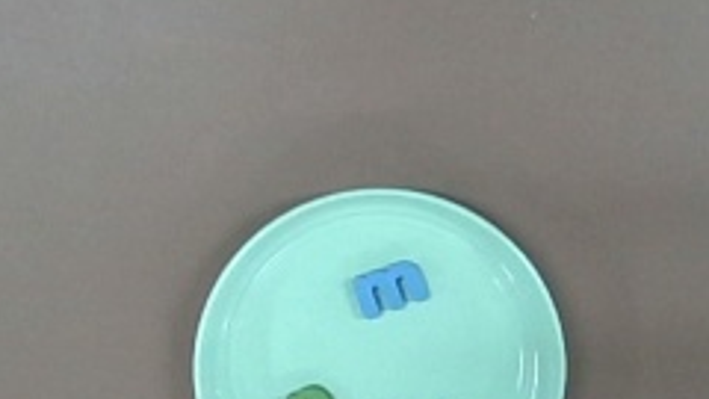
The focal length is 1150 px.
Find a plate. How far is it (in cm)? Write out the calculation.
Location: (382, 332)
Endpoints: (196, 369), (565, 369)
Size in the image = 565 - 196 = 369 px
True size ≈ 20.0 cm
Distance = focal length × true size / size in the image = 1150 × 20.0 / 369 = 62.3 cm
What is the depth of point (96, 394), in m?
0.642
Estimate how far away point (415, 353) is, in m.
0.637
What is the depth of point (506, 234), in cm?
63.1
